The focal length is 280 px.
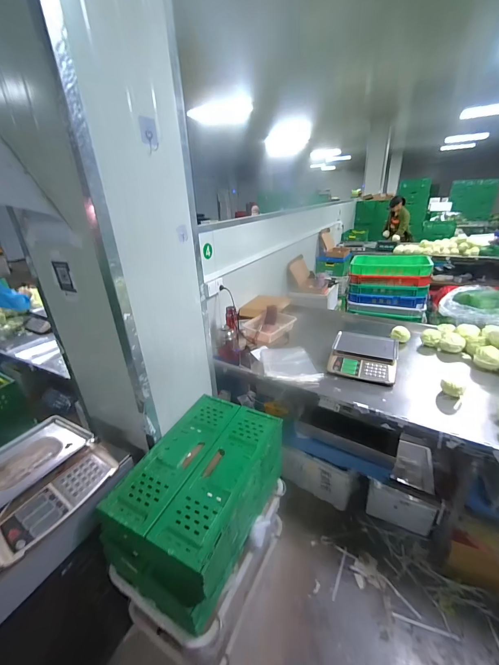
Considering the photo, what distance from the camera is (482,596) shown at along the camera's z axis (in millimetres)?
1266

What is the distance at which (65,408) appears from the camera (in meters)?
1.97

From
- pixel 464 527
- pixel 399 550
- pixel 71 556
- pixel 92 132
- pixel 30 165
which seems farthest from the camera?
pixel 399 550

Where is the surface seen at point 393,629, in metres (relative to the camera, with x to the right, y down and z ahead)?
(0.622, 1.287, 1.219)

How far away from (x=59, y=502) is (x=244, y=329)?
4.913 feet

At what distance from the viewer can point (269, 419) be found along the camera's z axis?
121.2cm

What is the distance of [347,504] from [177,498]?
116.0 centimetres

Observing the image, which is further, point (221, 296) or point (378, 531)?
point (221, 296)

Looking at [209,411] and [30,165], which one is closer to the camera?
[30,165]

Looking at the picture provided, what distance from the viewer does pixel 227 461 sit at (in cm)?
104.5

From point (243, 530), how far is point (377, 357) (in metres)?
1.09

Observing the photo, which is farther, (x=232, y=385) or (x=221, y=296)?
(x=221, y=296)

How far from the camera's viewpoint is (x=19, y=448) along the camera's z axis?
3.205 ft

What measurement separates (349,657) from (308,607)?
0.21 m

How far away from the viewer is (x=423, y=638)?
1206mm

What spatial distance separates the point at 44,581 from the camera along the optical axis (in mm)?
852

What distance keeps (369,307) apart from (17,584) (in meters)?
2.63

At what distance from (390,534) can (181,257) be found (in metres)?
1.78

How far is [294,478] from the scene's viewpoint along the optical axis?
1778 millimetres

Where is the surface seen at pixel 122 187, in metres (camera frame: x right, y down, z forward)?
(-0.359, -0.409, 0.794)

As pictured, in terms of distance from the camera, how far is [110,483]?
3.162ft

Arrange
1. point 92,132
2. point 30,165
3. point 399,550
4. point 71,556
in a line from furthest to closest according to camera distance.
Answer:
point 399,550
point 71,556
point 30,165
point 92,132

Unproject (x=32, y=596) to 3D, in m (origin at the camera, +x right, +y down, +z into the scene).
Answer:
(-0.641, 0.779, 0.832)
